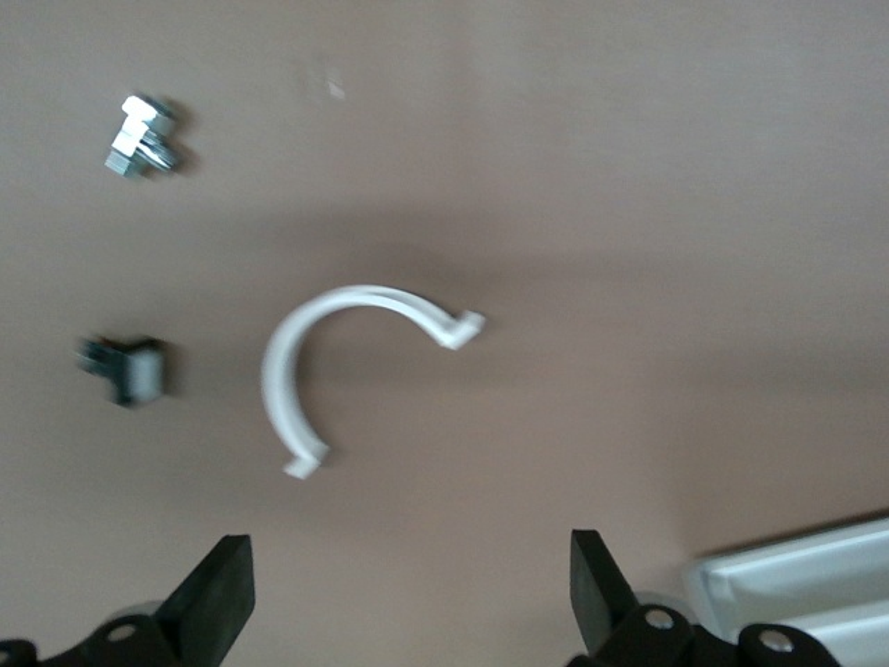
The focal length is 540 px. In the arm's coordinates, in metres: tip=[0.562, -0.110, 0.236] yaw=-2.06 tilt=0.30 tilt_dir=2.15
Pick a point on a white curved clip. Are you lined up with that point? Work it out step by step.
White curved clip: pixel (452, 332)
Spot straight below the gripper: (483, 309)
Gap right in the image: about -0.020 m
Gap up in the image: about -0.012 m
Image right, in the arm's axes = (cos(yaw), sin(yaw)) = (cos(-2.06), sin(-2.06)) = (-0.470, -0.883)
Image up, in the arm's axes = (-sin(yaw), cos(yaw)) = (0.883, -0.470)
Move = gap right * image right + gap up * image up = -0.020 * (-0.470, -0.883) + (-0.012) * (0.883, -0.470) = (-0.001, 0.023) m
Target = tip + move = (0.562, -0.110) + (-0.001, 0.023) = (0.561, -0.087) m
Distance to move = sqrt((-0.001)^2 + 0.023^2) = 0.023 m
Lined up (within 0.02 m)? 0.023 >= 0.02, so no
